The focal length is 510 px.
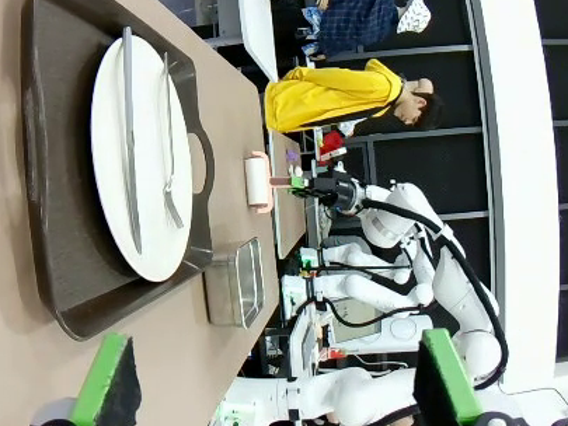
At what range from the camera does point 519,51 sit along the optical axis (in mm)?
4234

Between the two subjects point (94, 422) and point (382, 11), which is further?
point (382, 11)

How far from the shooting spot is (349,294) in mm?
2397

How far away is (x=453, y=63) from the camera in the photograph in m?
4.638

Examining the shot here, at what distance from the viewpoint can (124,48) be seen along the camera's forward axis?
1.508 ft

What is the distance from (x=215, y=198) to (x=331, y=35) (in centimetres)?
255.1

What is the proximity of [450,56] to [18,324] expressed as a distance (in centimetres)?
495.6

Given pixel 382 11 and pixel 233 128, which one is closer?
pixel 233 128

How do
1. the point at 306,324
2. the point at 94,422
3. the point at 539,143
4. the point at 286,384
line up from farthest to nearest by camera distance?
the point at 539,143 → the point at 306,324 → the point at 286,384 → the point at 94,422

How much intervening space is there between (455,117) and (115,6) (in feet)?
15.344

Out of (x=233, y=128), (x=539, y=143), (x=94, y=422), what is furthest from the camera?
(x=539, y=143)

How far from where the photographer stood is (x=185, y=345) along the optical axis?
0.632 metres

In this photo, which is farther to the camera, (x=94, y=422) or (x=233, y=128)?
(x=233, y=128)

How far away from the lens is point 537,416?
12.551 feet

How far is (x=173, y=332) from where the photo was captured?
59.4 cm

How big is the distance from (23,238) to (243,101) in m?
0.850

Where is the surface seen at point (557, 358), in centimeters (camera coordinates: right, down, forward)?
(269.2, 143.3, 438.7)

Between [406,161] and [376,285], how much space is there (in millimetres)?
2578

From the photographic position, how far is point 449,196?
4.743m

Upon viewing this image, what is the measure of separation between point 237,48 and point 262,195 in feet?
1.984

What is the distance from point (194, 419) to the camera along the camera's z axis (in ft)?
2.068

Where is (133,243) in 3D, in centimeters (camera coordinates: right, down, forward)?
(-14.4, 2.9, 47.6)

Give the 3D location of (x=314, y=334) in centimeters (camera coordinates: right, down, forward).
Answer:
(19.0, 74.0, 305.0)
